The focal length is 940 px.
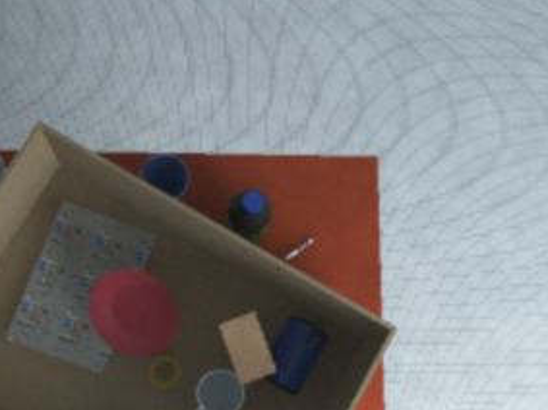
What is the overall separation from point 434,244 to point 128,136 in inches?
31.61

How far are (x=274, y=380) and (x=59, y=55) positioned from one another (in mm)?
1221

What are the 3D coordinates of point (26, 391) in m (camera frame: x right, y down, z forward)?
(-0.396, 0.299, 1.488)

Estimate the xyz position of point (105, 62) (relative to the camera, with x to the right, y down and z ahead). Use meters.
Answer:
(-0.422, -0.356, 2.349)

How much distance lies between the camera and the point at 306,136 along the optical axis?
2359 millimetres

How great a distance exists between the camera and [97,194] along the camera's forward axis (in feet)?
5.133

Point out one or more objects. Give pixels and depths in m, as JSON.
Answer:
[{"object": "box", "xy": [246, 349], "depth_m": 1.378}, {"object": "can", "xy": [295, 354], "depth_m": 1.466}, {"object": "book", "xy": [72, 283], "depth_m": 1.519}, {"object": "plate", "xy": [134, 312], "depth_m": 1.492}]

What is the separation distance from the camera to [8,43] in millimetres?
2336

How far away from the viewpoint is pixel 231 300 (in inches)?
60.97

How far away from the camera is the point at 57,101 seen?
2.317 m

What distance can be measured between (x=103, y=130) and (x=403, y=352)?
0.914 metres

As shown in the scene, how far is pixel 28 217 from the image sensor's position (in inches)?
60.85

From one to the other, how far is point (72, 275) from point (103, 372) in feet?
0.541

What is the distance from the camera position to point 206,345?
1530 millimetres

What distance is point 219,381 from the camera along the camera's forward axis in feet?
4.973
